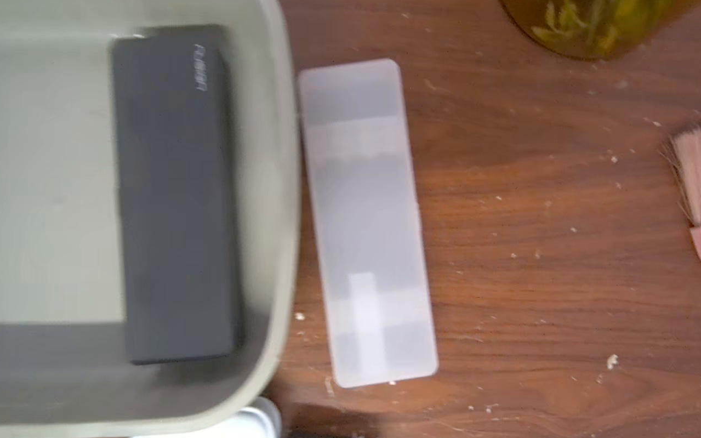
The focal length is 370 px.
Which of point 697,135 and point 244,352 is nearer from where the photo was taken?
point 244,352

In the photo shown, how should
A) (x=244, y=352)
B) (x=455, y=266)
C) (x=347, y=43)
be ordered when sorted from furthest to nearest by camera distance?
(x=347, y=43) → (x=455, y=266) → (x=244, y=352)

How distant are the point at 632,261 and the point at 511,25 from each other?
18.8cm

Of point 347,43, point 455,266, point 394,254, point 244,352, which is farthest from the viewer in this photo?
point 347,43

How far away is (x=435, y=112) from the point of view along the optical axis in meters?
0.29

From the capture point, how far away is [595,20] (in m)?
0.27

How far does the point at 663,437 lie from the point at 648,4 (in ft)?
0.89

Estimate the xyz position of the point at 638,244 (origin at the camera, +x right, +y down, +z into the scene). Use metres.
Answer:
(0.212, 0.019, 0.279)

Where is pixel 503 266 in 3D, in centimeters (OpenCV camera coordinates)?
(11.2, 3.4, 27.2)

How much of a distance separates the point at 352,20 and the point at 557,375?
28.7 cm

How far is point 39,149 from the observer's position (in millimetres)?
267

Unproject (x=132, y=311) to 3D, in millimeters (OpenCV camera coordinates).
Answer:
(-139, 55, 225)

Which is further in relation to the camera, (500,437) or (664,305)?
(664,305)

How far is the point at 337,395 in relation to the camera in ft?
0.83

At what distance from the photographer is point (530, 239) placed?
0.28 meters

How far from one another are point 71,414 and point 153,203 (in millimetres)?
123

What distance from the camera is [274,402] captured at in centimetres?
25.0

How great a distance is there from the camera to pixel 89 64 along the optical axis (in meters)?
0.28

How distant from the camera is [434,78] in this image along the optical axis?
0.29 meters

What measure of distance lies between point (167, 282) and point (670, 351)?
13.94 inches

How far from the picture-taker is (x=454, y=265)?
0.891 feet

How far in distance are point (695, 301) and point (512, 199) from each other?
5.89 inches
